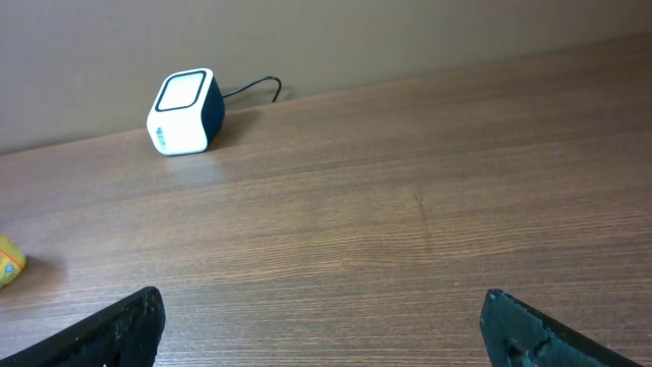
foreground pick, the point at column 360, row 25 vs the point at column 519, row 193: the point at column 519, row 193
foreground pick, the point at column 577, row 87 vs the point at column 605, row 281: the point at column 605, row 281
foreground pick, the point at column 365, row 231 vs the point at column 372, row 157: the point at column 365, row 231
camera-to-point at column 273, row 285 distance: 0.275 meters
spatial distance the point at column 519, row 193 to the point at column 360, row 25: 0.365 meters
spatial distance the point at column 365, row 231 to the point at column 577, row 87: 0.364 meters
